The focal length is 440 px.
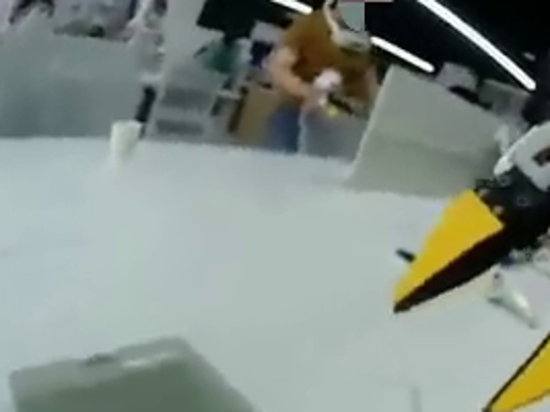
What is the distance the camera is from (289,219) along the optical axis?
843 mm

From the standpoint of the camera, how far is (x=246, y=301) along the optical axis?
514mm

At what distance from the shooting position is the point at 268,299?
0.530 meters

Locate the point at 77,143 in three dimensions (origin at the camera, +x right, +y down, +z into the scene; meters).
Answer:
(-0.506, -0.178, 1.021)

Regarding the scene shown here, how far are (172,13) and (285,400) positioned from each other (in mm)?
5132

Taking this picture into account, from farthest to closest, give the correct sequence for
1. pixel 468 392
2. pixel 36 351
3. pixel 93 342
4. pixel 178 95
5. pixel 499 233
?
pixel 178 95
pixel 468 392
pixel 93 342
pixel 36 351
pixel 499 233

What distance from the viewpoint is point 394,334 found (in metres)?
0.514

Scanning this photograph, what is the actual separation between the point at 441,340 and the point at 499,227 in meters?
0.443

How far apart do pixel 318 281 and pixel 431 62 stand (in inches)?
198.65

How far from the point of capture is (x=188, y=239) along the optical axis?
0.639 metres

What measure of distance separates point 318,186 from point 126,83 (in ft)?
2.252

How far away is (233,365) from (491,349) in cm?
37.2

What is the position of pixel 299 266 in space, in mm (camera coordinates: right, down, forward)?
(37, 89, 645)

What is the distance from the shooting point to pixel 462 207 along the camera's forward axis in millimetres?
145

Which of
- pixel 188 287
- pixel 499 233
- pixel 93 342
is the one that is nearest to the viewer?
pixel 499 233

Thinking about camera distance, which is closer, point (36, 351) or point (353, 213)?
point (36, 351)

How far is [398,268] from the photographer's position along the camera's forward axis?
733mm

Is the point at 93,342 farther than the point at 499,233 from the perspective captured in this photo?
Yes

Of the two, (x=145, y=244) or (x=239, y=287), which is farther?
(x=145, y=244)

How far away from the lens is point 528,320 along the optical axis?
2.137ft

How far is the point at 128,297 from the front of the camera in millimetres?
462

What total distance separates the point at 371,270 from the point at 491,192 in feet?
1.862

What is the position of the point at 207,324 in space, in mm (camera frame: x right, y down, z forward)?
(-75, 119, 448)
